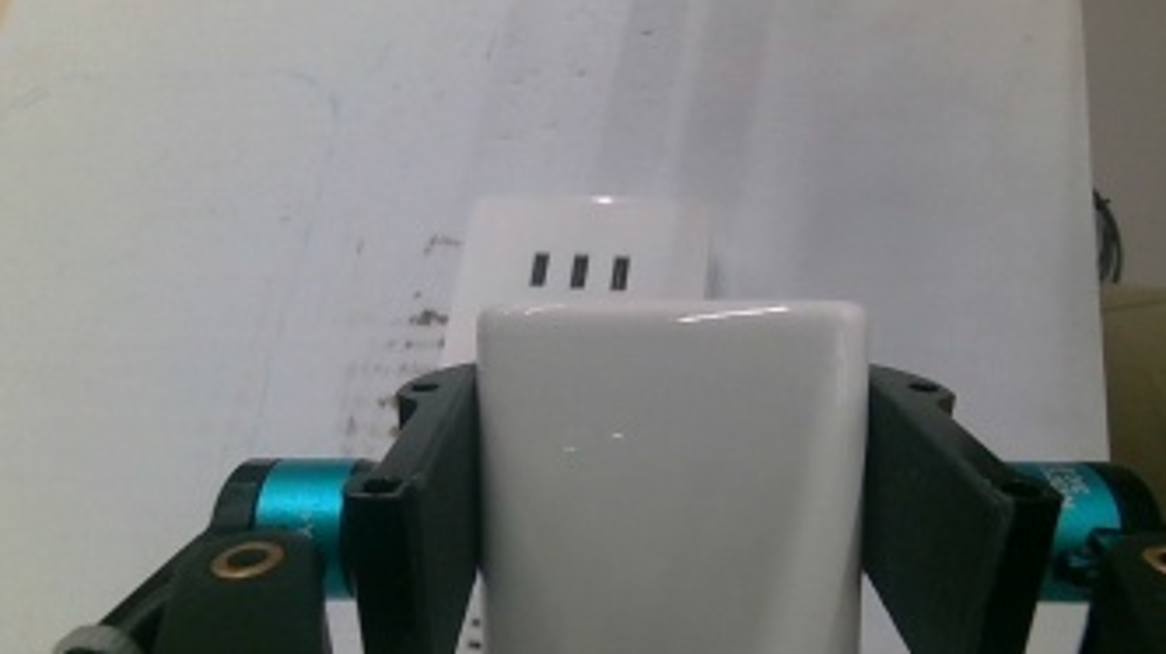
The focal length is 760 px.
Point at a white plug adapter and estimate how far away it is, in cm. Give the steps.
Pixel: (674, 410)
Opposite edges: (484, 507), (856, 507)
Apparent span = 856 − 484 = 372 px
Physical span ≈ 4.5 cm
Distance = focal length × physical span ÷ apparent span = 760 × 4.5 ÷ 372 = 9.2 cm
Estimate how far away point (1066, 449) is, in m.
0.244
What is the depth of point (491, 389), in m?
0.093
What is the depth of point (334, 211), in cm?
31.6
